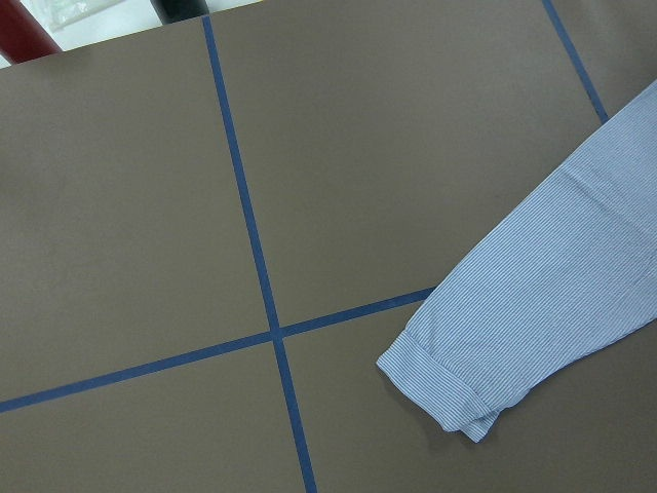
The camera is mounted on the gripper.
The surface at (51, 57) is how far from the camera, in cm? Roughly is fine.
58 cm.
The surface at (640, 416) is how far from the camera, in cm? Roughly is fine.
44 cm.
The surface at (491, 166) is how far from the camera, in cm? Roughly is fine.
51 cm.
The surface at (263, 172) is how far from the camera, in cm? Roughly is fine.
52 cm.
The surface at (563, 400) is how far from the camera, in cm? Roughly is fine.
45 cm.
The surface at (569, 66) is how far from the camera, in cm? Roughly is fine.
54 cm.
